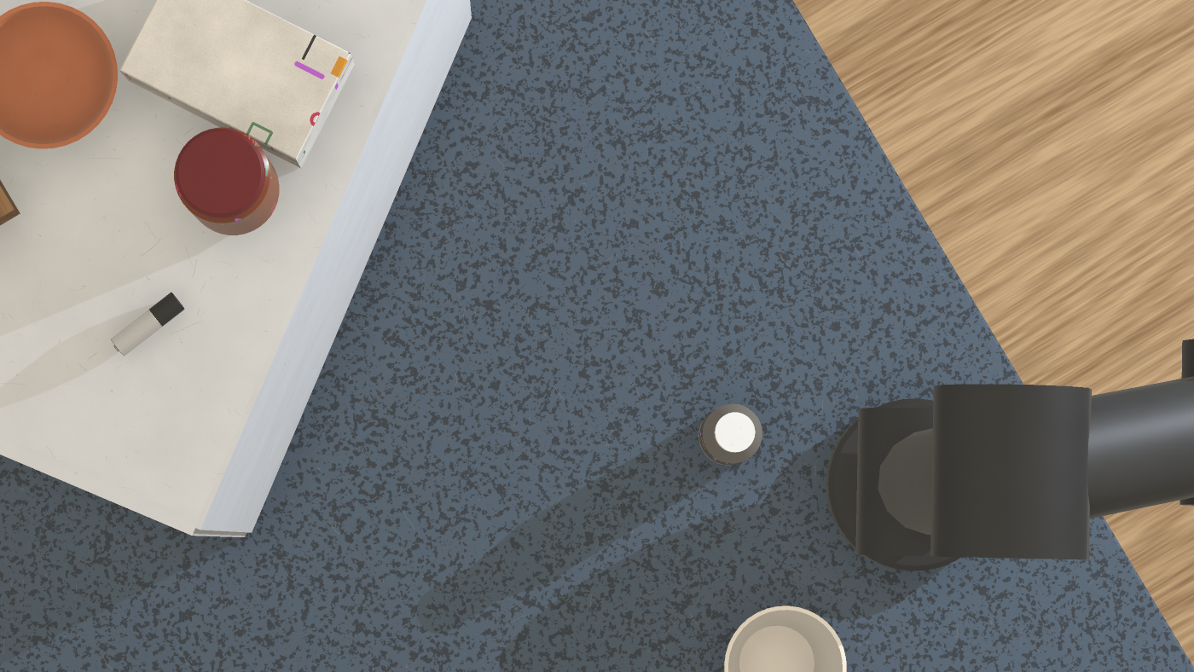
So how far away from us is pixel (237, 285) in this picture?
~275 cm.
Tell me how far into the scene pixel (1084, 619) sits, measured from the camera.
~328 cm.
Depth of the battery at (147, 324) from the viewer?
~273 cm.
